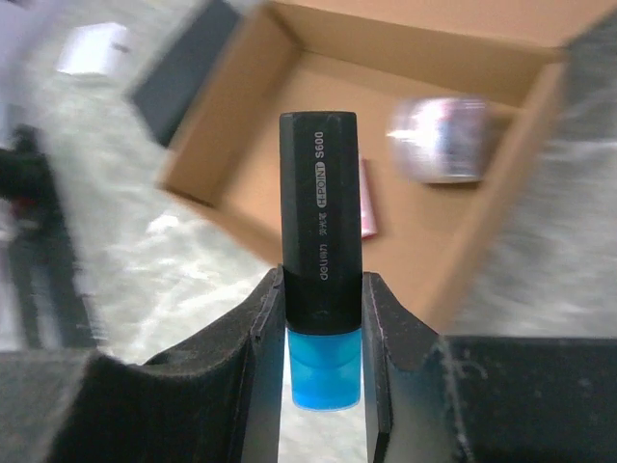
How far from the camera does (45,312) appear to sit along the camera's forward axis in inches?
20.24

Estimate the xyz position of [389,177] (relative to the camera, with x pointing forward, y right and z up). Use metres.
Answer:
(0.323, 0.064, 0.042)

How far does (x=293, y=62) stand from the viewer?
1.346ft

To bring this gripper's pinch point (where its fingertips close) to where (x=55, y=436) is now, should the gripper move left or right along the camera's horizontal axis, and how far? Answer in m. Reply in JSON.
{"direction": "left", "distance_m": 0.026}

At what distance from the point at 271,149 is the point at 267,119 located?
36 millimetres

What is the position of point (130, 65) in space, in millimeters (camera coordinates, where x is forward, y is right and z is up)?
(568, -232, 219)

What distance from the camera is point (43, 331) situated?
505 millimetres

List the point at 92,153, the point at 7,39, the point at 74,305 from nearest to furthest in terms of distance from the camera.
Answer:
1. the point at 74,305
2. the point at 92,153
3. the point at 7,39

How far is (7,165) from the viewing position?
56.5 cm

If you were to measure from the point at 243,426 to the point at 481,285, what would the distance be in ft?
0.772

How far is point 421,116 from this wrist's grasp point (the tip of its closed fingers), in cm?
15.7

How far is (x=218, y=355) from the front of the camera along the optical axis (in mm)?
76

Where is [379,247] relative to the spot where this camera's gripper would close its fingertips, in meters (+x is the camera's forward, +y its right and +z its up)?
(0.163, 0.046, 0.006)

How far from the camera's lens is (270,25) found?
1.248 ft

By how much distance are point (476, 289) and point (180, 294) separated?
273 millimetres

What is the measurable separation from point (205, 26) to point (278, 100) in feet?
0.455

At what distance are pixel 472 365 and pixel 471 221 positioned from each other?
0.205 meters

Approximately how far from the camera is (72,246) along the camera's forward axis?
526mm

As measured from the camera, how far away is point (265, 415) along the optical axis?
0.089 m

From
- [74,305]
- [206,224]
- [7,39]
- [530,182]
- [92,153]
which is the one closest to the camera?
[530,182]

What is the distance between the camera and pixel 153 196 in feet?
1.544

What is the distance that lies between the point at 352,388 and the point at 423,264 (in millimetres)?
163

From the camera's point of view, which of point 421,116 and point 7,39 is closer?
point 421,116

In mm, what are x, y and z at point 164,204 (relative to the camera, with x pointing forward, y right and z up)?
(458, -152, 29)

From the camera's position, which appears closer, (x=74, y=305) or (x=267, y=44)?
(x=267, y=44)

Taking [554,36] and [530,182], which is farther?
[530,182]

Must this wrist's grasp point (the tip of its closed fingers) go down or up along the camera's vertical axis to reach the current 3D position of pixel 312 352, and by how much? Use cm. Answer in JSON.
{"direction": "down", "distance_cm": 2.3}
